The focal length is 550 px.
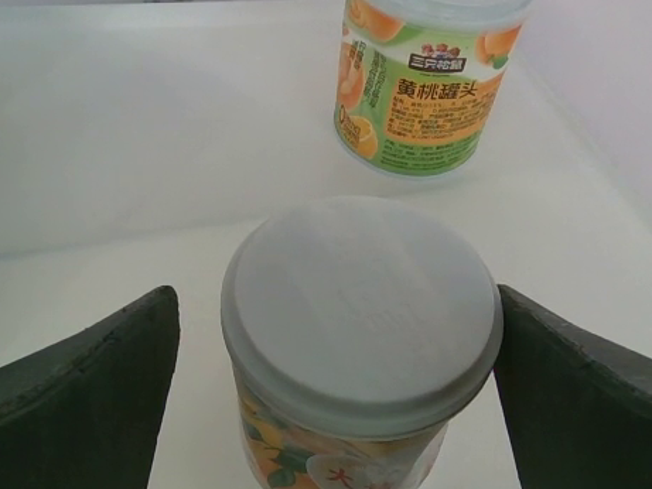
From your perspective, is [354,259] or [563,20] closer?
[354,259]

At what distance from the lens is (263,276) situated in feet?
0.421

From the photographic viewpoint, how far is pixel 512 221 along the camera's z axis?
0.807 feet

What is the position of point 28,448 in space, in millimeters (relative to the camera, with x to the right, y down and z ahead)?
(-42, 29, 79)

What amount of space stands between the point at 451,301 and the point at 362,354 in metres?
0.026

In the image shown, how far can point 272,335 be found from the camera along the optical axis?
0.119 m

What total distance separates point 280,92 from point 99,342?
0.206 metres

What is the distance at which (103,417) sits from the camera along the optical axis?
0.103 metres

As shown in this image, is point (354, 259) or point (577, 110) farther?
point (577, 110)

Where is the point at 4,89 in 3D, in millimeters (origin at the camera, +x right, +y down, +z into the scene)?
(-154, -74, 263)

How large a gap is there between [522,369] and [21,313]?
0.168 meters

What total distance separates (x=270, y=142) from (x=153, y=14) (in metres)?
0.118

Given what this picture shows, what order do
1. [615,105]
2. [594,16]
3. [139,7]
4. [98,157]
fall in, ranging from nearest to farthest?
[98,157]
[139,7]
[594,16]
[615,105]

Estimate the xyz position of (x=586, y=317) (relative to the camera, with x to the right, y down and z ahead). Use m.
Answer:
(0.104, 0.029, 0.217)

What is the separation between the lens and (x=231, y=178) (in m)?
0.246

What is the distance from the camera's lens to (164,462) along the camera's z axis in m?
0.169

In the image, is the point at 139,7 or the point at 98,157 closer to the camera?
the point at 98,157

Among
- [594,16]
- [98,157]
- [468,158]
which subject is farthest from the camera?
[594,16]

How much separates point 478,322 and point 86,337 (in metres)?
0.083

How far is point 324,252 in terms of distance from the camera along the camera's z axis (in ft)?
0.440

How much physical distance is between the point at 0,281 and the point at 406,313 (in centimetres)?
15.7

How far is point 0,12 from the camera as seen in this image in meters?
0.295

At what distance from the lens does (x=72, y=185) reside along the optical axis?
23.4 centimetres
